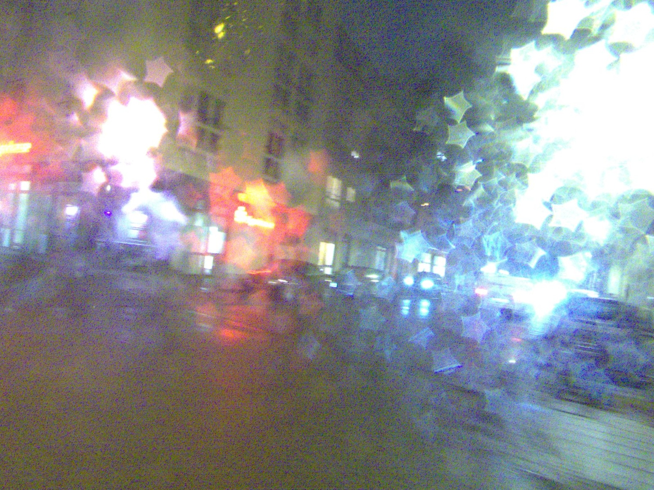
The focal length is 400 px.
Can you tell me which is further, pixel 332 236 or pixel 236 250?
pixel 332 236

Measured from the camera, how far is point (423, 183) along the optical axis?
2482 centimetres

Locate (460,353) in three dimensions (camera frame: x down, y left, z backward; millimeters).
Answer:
(2144, -2735, -8325)

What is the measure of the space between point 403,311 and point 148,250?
975cm

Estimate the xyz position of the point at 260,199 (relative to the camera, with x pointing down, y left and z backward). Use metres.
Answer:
(-1.65, 2.51, -15.01)

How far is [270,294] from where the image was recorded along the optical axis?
13.2 meters

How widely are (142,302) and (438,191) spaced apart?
16.5m

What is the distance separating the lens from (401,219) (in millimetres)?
31816

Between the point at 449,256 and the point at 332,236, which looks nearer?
the point at 332,236

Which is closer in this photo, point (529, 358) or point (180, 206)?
point (529, 358)

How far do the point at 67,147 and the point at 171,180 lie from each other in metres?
3.14

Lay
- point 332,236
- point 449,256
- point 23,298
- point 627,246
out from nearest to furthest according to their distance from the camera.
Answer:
point 23,298, point 332,236, point 627,246, point 449,256

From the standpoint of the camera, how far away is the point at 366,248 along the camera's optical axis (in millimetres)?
28248

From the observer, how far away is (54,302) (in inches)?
312

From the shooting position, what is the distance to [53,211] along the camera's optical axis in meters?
15.8

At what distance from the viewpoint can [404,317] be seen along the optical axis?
13776 millimetres

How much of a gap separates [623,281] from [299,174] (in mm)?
39880

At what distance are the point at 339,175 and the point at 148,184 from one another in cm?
1245

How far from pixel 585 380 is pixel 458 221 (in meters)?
48.5

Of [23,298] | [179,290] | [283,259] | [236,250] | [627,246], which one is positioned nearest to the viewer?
[23,298]

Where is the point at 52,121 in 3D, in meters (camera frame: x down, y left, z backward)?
(-3.83, 8.80, -12.67)

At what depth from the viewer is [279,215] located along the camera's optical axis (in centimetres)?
2061

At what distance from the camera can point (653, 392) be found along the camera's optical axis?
20.1ft
